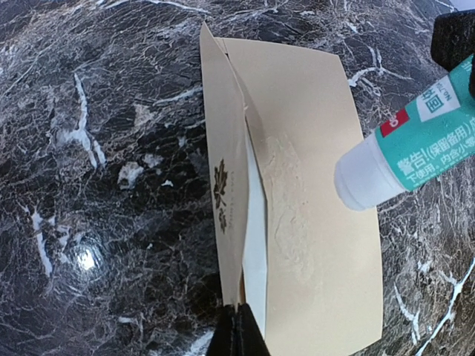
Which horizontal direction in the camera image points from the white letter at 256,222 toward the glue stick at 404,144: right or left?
right
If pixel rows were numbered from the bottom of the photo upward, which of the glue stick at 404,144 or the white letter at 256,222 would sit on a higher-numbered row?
the glue stick
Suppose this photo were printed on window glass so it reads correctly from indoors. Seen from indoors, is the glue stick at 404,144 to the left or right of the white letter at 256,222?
right
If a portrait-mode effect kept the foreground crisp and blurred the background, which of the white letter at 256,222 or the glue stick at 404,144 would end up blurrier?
the white letter
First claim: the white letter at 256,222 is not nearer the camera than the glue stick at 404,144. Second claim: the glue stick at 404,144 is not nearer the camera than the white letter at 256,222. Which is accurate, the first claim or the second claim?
the first claim
